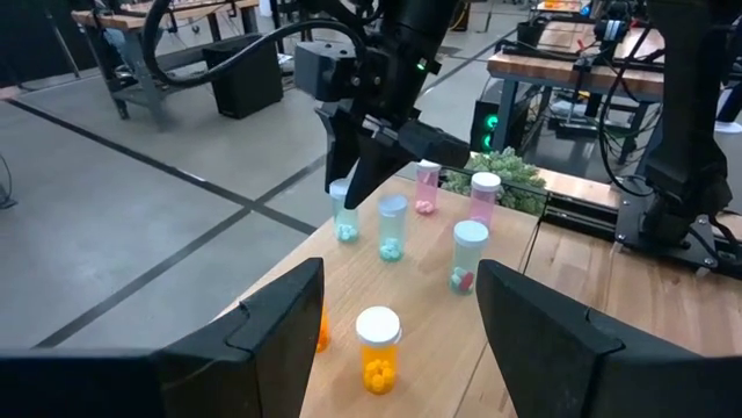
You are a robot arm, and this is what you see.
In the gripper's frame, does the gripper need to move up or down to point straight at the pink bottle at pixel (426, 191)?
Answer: Down
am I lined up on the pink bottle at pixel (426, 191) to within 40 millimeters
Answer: No
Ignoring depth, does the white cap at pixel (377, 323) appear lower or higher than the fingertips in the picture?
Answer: Lower
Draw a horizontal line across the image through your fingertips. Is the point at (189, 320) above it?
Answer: No
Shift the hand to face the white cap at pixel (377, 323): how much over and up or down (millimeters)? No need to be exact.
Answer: Left 8 millimeters; down 85 millimeters
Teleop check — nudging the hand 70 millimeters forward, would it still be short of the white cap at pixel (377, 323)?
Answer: Yes
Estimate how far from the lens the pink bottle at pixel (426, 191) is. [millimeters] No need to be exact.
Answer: Around 411 millimeters
